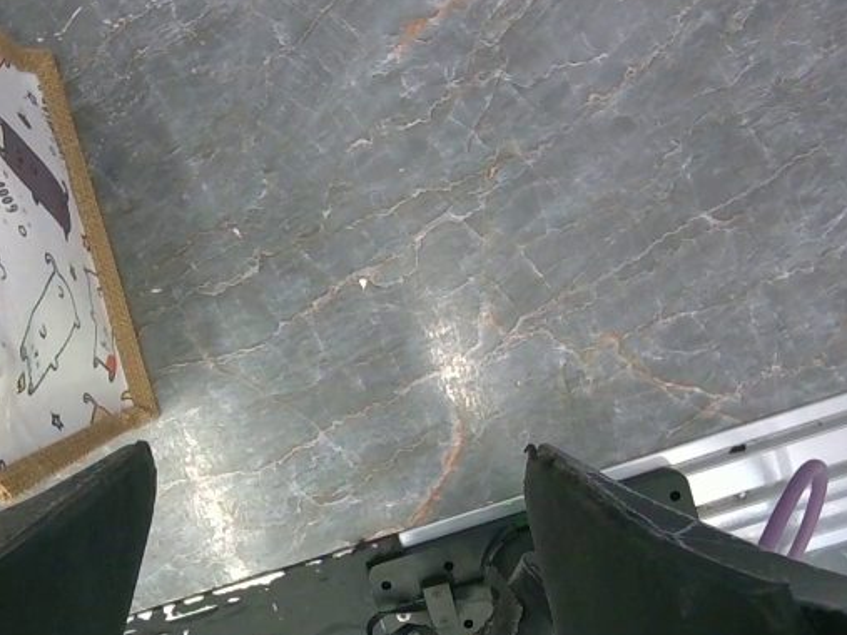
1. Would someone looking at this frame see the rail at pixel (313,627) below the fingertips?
yes
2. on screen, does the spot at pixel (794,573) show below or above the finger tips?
below
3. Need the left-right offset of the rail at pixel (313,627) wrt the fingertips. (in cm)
left: 1.9
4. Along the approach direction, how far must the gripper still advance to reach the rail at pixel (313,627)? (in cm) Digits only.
6.6
